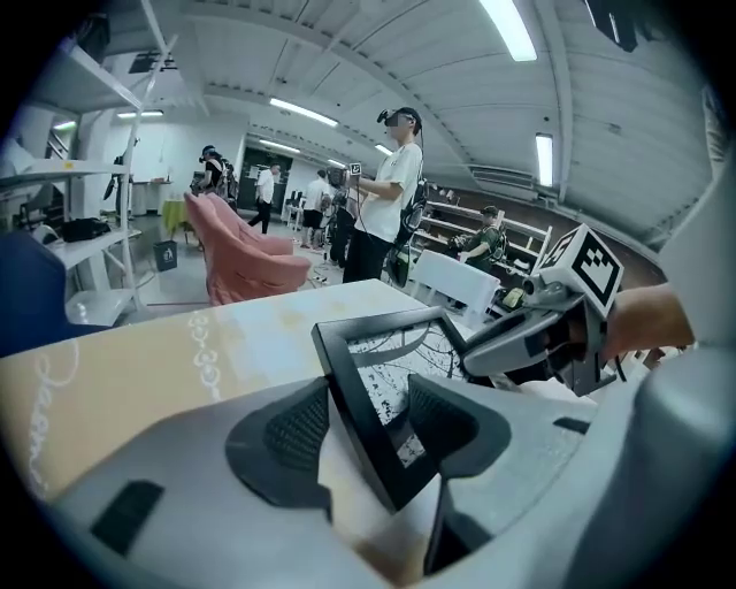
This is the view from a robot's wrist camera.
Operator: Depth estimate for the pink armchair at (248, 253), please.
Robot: 72.3 centimeters
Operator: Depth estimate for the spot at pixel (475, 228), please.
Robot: 370.3 centimeters
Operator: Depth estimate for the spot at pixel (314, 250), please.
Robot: 356.9 centimeters
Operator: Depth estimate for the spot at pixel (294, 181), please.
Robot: 535.6 centimeters
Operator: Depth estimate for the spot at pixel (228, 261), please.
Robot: 70.5 centimeters
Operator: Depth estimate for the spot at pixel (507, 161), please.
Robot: 225.6 centimeters
